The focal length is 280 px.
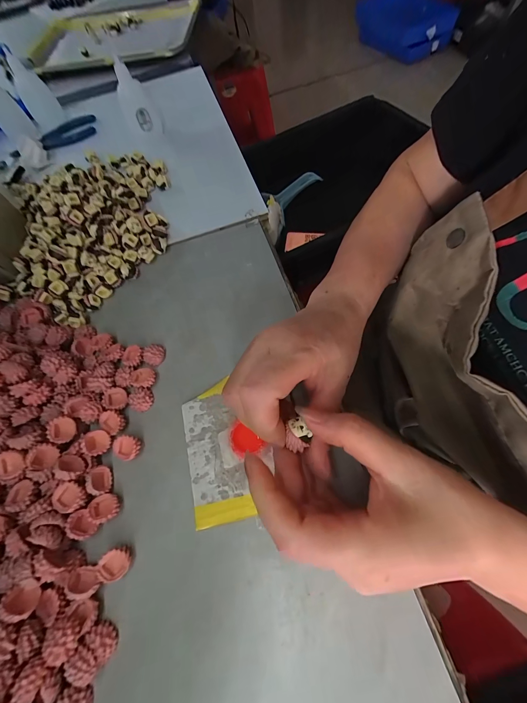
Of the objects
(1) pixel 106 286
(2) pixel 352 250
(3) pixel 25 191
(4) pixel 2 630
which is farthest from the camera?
(3) pixel 25 191

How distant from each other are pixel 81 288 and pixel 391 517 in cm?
32.3

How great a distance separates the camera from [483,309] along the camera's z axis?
0.579ft

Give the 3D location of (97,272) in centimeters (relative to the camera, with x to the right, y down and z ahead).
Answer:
(-17.4, -8.3, 29.7)

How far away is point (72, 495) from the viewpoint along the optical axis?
8.02 inches

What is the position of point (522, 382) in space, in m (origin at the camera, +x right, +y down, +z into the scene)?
(0.169, 0.020, 0.184)

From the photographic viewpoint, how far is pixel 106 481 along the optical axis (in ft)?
0.707

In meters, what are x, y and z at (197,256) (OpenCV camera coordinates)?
(-0.071, -0.102, 0.305)

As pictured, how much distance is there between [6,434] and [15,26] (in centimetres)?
95.9

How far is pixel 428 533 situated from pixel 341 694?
4.62 inches

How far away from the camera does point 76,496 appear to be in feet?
0.668

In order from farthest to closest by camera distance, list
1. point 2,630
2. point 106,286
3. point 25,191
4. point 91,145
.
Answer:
1. point 91,145
2. point 25,191
3. point 106,286
4. point 2,630

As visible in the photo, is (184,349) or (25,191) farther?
(25,191)

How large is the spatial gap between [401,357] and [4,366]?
13.38 inches

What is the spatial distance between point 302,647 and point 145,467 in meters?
0.154

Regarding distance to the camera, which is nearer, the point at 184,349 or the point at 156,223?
the point at 184,349

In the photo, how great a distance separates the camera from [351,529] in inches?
5.07

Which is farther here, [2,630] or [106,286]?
[106,286]

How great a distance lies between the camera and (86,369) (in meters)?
0.252

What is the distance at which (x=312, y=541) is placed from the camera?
0.125 m

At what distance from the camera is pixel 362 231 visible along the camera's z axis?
0.905ft

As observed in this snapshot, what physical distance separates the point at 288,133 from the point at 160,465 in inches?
32.56

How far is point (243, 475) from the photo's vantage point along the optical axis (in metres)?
0.207
